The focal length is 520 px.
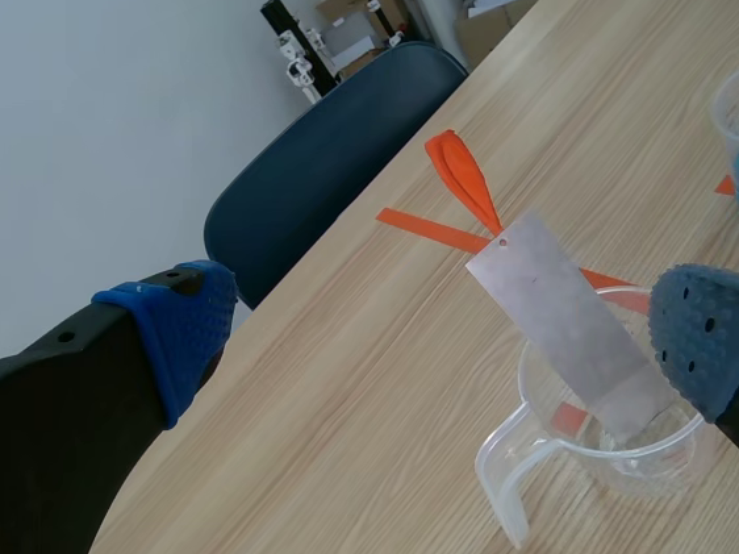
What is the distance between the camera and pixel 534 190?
1.601ft

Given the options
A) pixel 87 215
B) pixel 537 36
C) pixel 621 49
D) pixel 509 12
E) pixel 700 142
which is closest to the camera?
pixel 700 142

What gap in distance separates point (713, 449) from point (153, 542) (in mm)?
453

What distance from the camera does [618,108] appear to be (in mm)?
497

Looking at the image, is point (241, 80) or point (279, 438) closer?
point (279, 438)

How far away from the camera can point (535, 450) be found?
9.37 inches

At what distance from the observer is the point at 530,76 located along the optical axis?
2.039 feet

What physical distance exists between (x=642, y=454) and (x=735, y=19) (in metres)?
0.494

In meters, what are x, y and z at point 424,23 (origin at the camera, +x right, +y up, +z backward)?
(0.253, 1.166, -2.387)

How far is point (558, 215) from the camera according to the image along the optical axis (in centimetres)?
45.0

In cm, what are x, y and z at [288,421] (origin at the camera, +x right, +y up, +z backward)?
(-7.3, -13.1, -46.9)

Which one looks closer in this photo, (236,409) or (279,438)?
(279,438)

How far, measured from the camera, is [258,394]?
0.518 meters

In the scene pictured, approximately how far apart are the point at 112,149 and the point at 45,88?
16.9 cm

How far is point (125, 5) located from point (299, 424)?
1.351 m

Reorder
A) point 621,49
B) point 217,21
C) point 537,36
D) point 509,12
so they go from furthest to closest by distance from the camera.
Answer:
1. point 509,12
2. point 217,21
3. point 537,36
4. point 621,49

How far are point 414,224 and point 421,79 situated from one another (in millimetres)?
264

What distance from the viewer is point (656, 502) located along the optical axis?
27.0 centimetres

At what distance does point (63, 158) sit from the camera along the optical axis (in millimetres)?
1117

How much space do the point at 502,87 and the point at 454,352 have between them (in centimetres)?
38.3

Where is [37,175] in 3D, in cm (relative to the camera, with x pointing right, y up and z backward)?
(-66.0, 20.1, -105.8)

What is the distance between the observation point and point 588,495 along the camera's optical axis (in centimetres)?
29.1

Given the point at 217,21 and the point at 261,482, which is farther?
the point at 217,21
